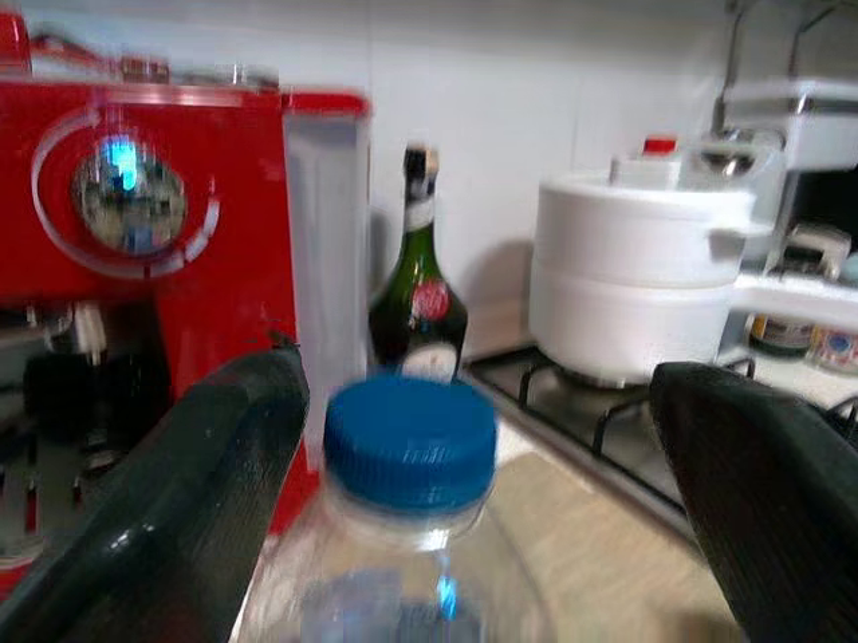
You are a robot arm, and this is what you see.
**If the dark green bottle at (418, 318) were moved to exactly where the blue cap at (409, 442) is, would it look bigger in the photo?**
Yes.

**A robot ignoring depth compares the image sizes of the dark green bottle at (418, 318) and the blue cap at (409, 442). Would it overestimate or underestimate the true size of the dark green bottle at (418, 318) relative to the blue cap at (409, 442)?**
Underestimate.

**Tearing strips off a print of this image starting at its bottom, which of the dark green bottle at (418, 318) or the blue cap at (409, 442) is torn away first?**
The blue cap.

